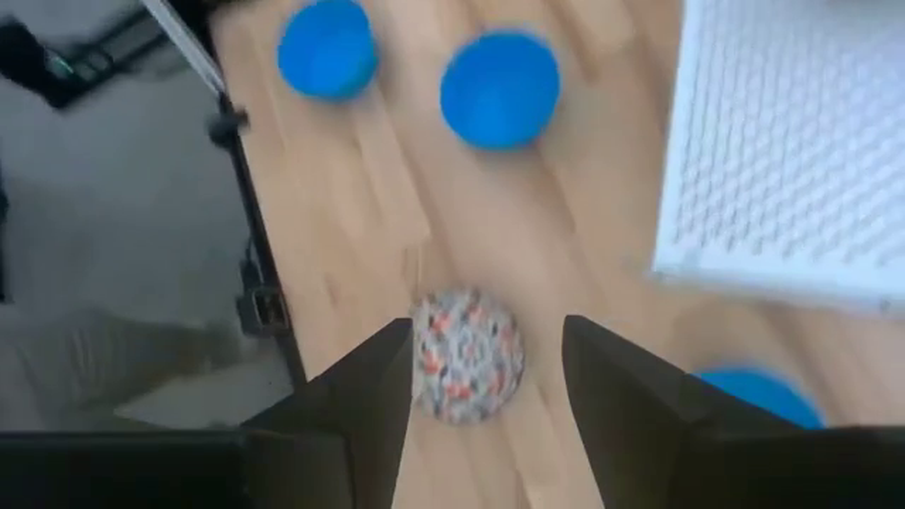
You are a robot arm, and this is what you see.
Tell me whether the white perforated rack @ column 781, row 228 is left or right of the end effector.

right

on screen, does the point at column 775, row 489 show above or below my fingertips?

below

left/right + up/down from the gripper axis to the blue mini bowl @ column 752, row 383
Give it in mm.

235 right, 167 down

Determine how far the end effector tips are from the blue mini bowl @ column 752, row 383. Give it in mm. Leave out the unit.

356

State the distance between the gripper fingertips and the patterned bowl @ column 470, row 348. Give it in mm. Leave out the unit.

301

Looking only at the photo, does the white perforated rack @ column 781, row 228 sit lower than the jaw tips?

no

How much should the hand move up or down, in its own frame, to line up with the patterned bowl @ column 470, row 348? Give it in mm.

161 down

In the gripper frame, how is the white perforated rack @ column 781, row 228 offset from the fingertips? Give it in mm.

199 right, 27 down, 177 forward

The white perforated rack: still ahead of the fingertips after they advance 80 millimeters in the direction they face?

yes

